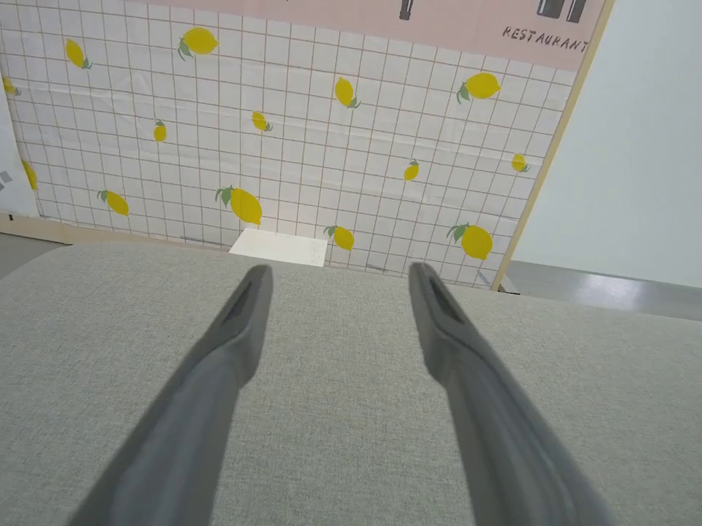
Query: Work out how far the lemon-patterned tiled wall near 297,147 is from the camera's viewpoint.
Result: Approximately 79.5 centimetres
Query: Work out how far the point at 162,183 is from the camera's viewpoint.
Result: Approximately 84.2 centimetres
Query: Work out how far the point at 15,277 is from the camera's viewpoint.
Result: Approximately 32.8 centimetres
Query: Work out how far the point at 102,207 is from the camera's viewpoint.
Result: Approximately 87.8 centimetres
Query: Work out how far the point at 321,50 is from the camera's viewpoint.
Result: Approximately 69.7 centimetres
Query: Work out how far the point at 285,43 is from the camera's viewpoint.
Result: Approximately 68.8 centimetres
